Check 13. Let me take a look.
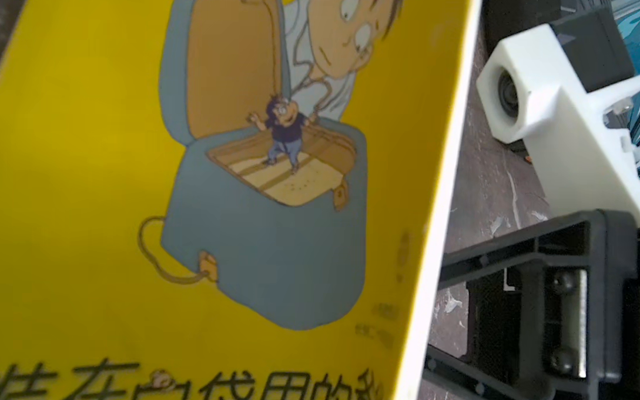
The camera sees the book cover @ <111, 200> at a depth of 0.12 metres.
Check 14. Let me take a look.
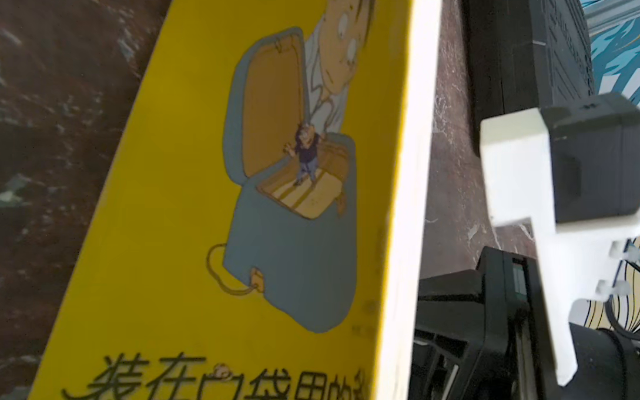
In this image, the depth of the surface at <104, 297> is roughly 0.13 metres.
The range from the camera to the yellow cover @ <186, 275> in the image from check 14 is 0.13 metres.
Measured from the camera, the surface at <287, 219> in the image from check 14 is 0.12 metres away.
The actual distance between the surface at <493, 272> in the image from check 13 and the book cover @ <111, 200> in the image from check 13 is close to 0.14 metres.
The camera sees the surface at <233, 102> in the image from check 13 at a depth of 0.14 metres.
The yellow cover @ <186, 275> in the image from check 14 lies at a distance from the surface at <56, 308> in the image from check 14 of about 0.04 metres.
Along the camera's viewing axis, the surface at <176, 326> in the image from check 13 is 0.12 metres out.
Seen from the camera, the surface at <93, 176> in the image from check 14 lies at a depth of 0.15 metres.
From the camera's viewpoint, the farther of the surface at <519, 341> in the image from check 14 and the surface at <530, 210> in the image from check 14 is the surface at <519, 341> in the image from check 14.
